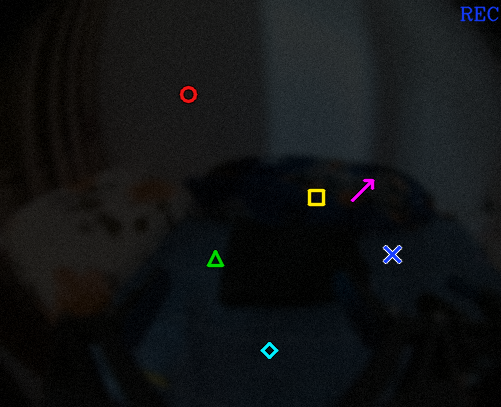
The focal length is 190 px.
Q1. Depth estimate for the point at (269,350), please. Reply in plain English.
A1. Seen from the camera, the point at (269,350) lies at a depth of 23.6 centimetres.

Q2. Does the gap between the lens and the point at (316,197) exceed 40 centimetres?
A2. Yes

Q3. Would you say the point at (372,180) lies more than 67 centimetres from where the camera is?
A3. No

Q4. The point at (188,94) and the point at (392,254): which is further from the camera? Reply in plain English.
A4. Ranking the point at (188,94) and the point at (392,254) by depth, the farther comes out as the point at (188,94).

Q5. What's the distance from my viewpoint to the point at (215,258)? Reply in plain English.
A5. Seen from the camera, the point at (215,258) lies at a depth of 43.1 centimetres.

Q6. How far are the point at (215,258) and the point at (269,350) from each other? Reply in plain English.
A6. The segment joining the point at (215,258) and the point at (269,350) has a length of 24.8 centimetres.

